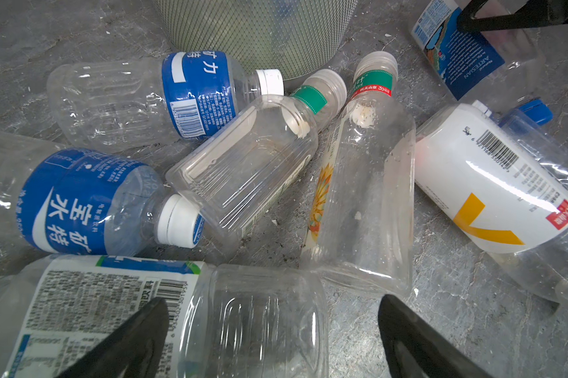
I need the approach-axis distance from the fingertips to the opaque white bottle at 491,190. (in millimetres) Leave out the unit. 74
what's the side-to-side gap from the fingers to the white printed label at 102,324
(in millimetres) left by 77
right shift needed to reach the opaque white bottle at 491,190? Return a boolean. True
Up or down, in the image from the gripper's camera, to point the fingers at the opaque white bottle at 491,190? up
